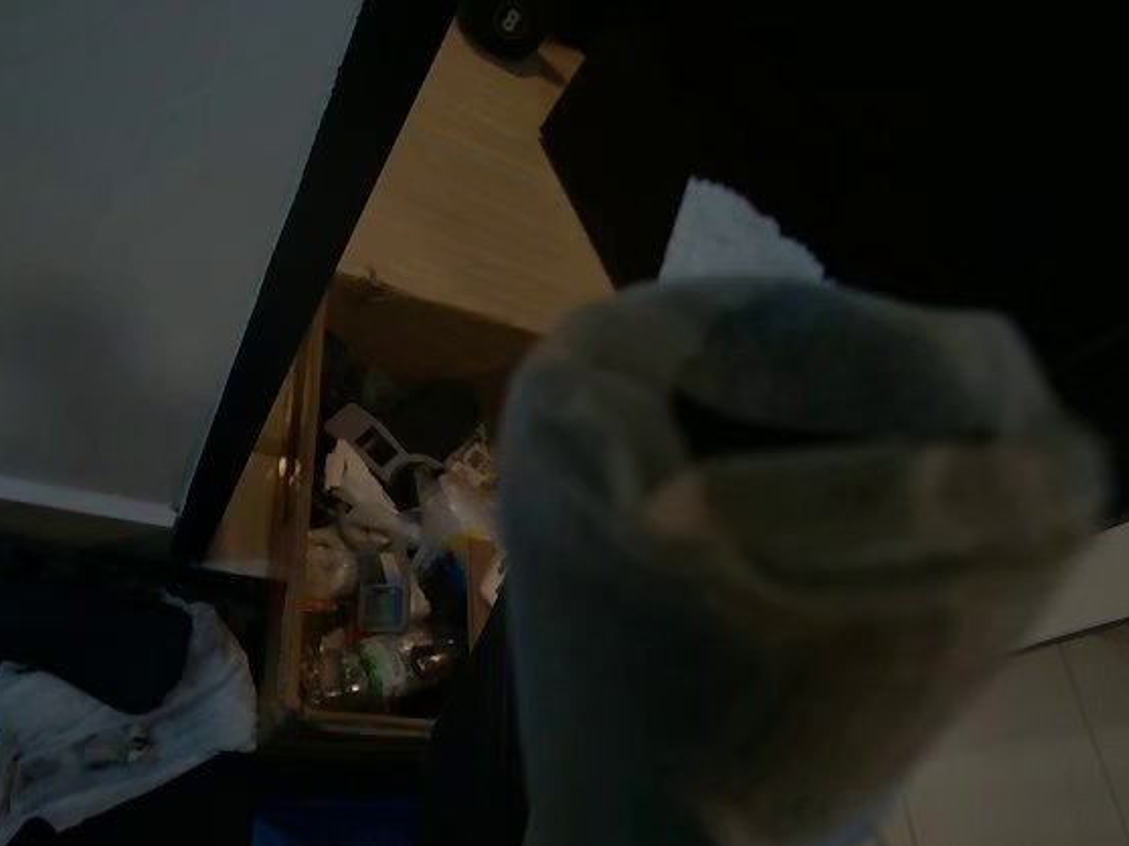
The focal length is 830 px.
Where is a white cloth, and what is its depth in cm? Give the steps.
Location: (73, 757)
Edges: (40, 672), (104, 810)
Size in the image = sqrt((104 - 40)^2 + (810 - 672)^2) = 152 px
Real size: about 12.0 cm
Depth = focal length * real size / size in the image = 830 * 12.0 / 152 = 65.5 cm
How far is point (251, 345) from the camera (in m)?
0.47
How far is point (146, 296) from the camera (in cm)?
44.6
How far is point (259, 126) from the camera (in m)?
0.35
